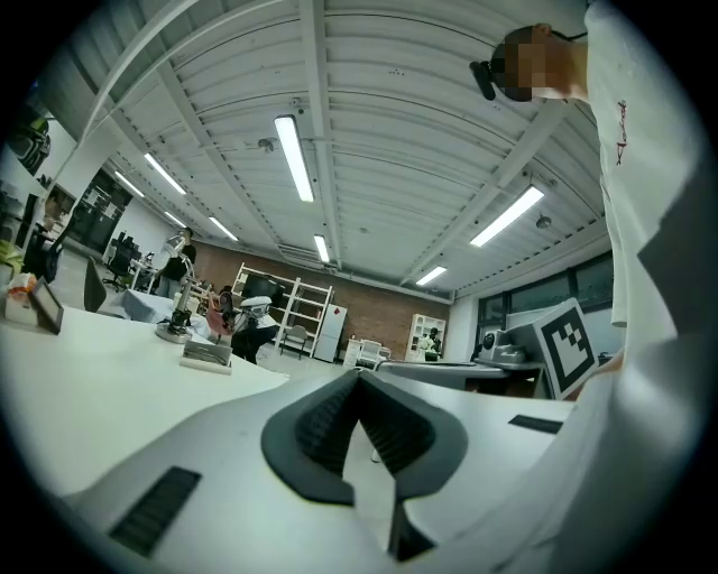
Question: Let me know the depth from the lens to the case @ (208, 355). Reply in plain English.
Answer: It's about 0.43 m away.

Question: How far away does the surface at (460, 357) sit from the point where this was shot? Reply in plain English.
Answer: Roughly 3.83 m.

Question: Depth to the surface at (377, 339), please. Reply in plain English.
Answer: 4.42 m.

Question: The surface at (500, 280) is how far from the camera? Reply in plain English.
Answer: 3.16 m.

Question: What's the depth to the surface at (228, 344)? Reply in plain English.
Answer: Roughly 2.64 m.

